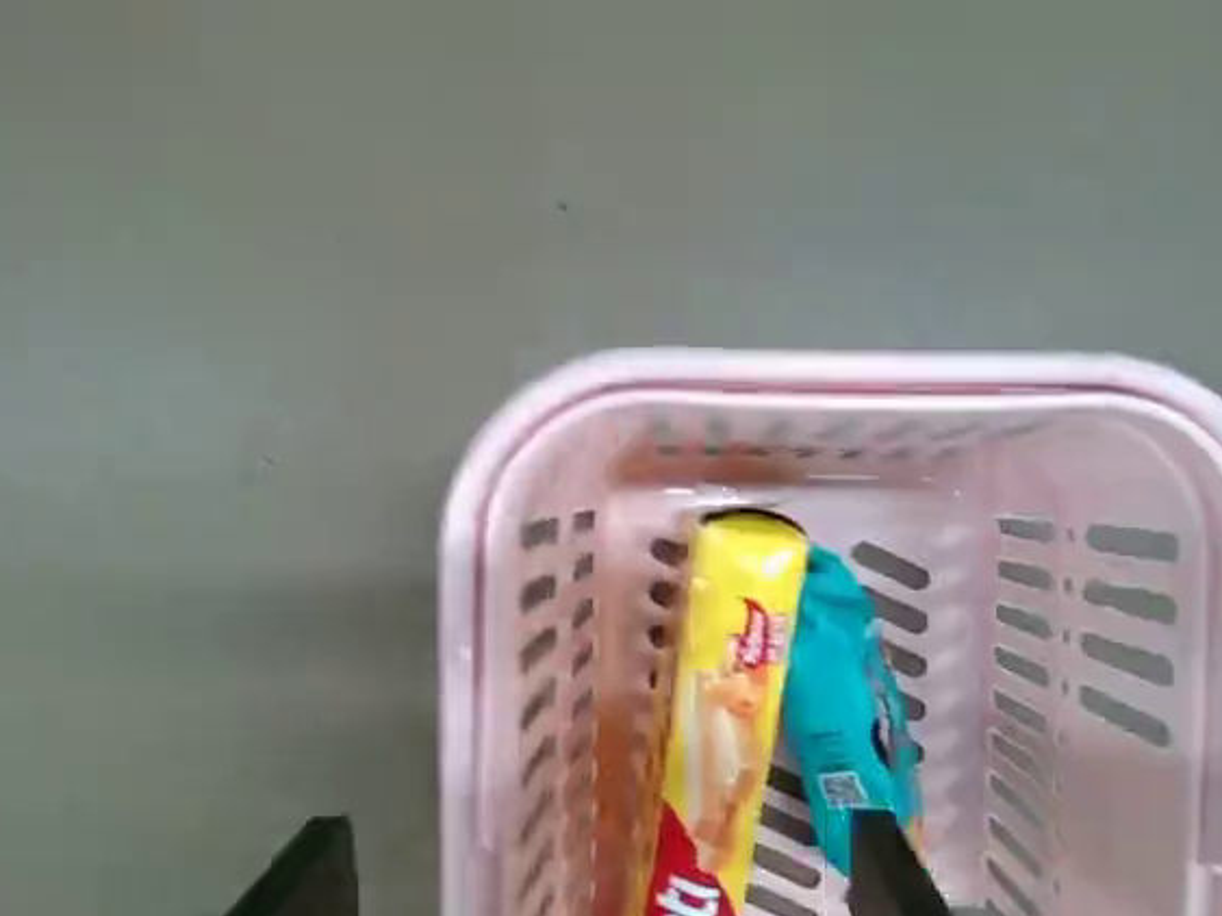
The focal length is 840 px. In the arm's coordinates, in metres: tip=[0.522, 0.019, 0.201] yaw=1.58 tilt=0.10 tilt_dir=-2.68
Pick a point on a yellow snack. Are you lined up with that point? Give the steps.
Yellow snack: pixel (747, 565)
Where the gripper would land: (657, 642)
Gap right in the image ≈ 0.031 m
Gap up in the image ≈ 0.039 m
Image right, in the arm's axes = (cos(yaw), sin(yaw)) = (cos(1.58), sin(1.58)) = (-0.009, 1.000)
Image up, in the arm's axes = (-sin(yaw), cos(yaw)) = (-1.000, -0.009)
Move = gap right * image right + gap up * image up = 0.031 * (-0.009, 1.000) + 0.039 * (-1.000, -0.009) = (-0.039, 0.031) m
Target = tip + move = (0.522, 0.019) + (-0.039, 0.031) = (0.483, 0.050) m
Length of the move = sqrt((-0.039)^2 + 0.031^2) = 0.050 m
Lined up (within 0.02 m)? 0.050 >= 0.02, so no
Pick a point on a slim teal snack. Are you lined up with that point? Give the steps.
Slim teal snack: pixel (838, 684)
Where the gripper would land: (657, 642)
Gap right in the image ≈ 0.067 m
Gap up in the image ≈ -0.008 m
Image right, in the arm's axes = (cos(yaw), sin(yaw)) = (cos(1.58), sin(1.58)) = (-0.009, 1.000)
Image up, in the arm's axes = (-sin(yaw), cos(yaw)) = (-1.000, -0.009)
Move = gap right * image right + gap up * image up = 0.067 * (-0.009, 1.000) + (-0.008) * (-1.000, -0.009) = (0.007, 0.067) m
Target = tip + move = (0.522, 0.019) + (0.007, 0.067) = (0.529, 0.086) m
Length of the move = sqrt(0.007^2 + 0.067^2) = 0.067 m
Lined up (within 0.02 m)? 0.067 >= 0.02, so no
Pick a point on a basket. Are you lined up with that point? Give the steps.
Basket: pixel (1071, 530)
Where the gripper would land: (657, 642)
Gap right in the image ≈ 0.135 m
Gap up in the image ≈ 0.048 m
Image right, in the arm's axes = (cos(yaw), sin(yaw)) = (cos(1.58), sin(1.58)) = (-0.009, 1.000)
Image up, in the arm's axes = (-sin(yaw), cos(yaw)) = (-1.000, -0.009)
Move = gap right * image right + gap up * image up = 0.135 * (-0.009, 1.000) + 0.048 * (-1.000, -0.009) = (-0.049, 0.135) m
Target = tip + move = (0.522, 0.019) + (-0.049, 0.135) = (0.473, 0.154) m
Length of the move = sqrt((-0.049)^2 + 0.135^2) = 0.144 m
Lined up (within 0.02 m)? 0.144 >= 0.02, so no
